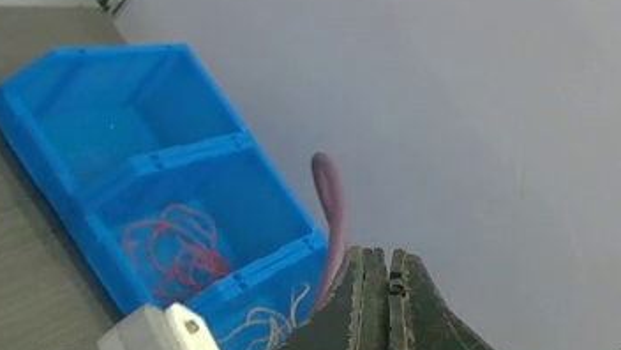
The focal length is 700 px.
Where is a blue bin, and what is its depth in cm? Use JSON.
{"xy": [126, 135], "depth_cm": 86.6}
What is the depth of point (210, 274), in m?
0.831
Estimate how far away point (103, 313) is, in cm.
69.2
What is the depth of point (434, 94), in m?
0.879
